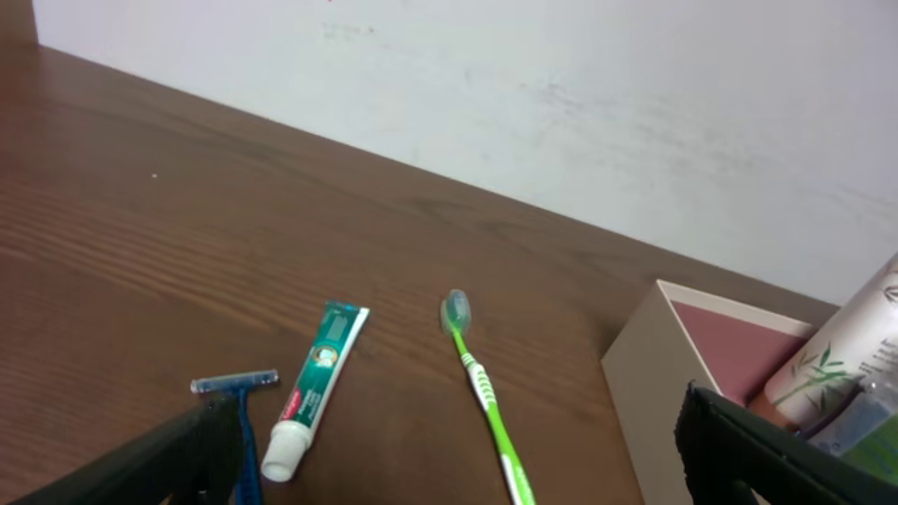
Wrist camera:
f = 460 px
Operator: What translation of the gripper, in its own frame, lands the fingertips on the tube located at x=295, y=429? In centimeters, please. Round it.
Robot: left: 8 centimeters / down: 11 centimeters / forward: 10 centimeters
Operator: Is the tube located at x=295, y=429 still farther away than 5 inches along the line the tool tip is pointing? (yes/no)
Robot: no
